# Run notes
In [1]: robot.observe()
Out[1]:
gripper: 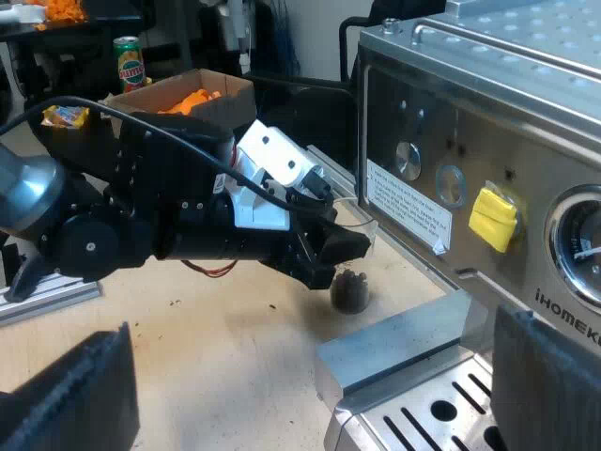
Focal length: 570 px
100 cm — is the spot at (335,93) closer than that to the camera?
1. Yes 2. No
2. No
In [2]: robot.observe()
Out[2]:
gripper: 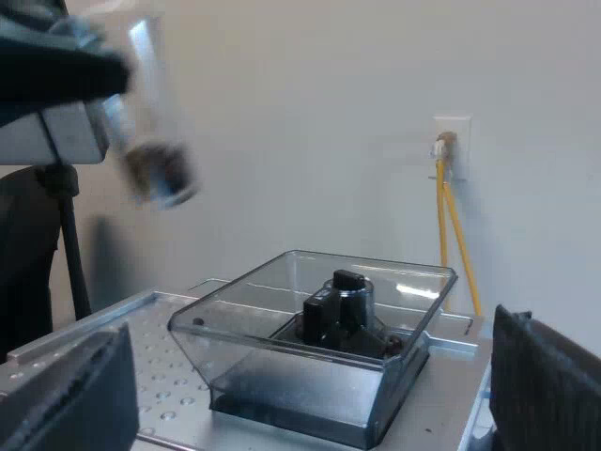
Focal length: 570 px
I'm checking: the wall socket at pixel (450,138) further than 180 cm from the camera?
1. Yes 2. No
2. No
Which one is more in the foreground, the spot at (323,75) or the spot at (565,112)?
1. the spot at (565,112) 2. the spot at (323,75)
1. the spot at (565,112)
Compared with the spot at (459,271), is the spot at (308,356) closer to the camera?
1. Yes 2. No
1. Yes
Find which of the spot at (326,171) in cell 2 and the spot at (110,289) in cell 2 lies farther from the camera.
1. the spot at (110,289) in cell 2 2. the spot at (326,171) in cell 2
1. the spot at (110,289) in cell 2
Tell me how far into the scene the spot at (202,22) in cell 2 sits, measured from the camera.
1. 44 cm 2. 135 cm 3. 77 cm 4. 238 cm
2. 135 cm
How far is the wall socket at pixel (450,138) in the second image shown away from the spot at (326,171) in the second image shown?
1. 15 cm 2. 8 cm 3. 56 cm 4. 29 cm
4. 29 cm
